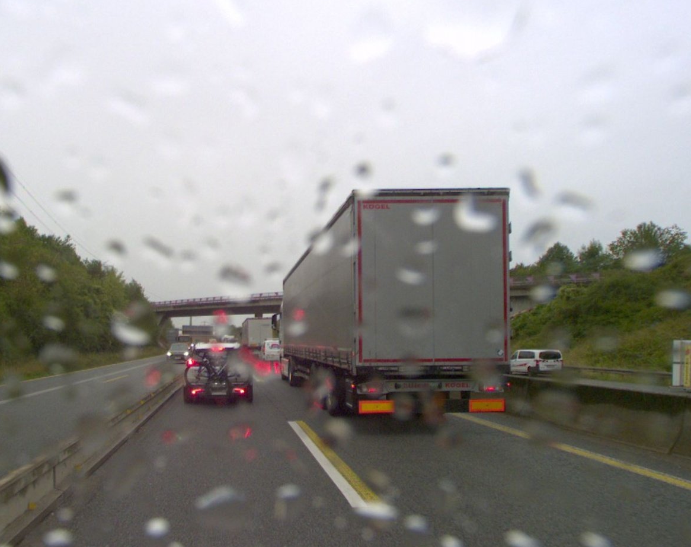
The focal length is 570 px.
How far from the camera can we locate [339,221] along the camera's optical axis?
31.3 ft

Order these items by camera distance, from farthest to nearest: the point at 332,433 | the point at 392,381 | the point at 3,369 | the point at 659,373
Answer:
the point at 659,373, the point at 3,369, the point at 392,381, the point at 332,433

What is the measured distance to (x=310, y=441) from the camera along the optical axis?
8.65m

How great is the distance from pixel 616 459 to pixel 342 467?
142 inches

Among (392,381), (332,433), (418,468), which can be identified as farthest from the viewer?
(392,381)

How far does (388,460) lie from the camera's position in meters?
7.45

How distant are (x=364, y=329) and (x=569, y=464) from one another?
3.37 m

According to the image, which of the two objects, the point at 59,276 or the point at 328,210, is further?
the point at 59,276

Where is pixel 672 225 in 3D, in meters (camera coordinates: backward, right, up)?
(-77.37, 36.45, 4.88)

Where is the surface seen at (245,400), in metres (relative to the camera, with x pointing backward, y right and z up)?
(-13.17, -2.42, -2.96)

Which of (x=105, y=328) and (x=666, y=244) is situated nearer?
(x=105, y=328)

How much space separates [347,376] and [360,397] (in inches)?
15.2

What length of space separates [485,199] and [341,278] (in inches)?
101

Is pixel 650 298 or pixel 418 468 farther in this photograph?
pixel 650 298

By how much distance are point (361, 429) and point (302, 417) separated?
95.8 inches

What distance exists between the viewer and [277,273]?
30.7 feet

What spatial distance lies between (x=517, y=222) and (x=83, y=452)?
7403mm

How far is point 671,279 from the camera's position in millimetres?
55804

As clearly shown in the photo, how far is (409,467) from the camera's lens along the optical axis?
6.97 m

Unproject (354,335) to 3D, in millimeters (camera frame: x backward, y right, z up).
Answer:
(-9400, 65, -992)

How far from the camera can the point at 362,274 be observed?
9.45 metres

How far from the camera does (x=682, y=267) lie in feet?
183

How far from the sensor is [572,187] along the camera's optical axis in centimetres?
978
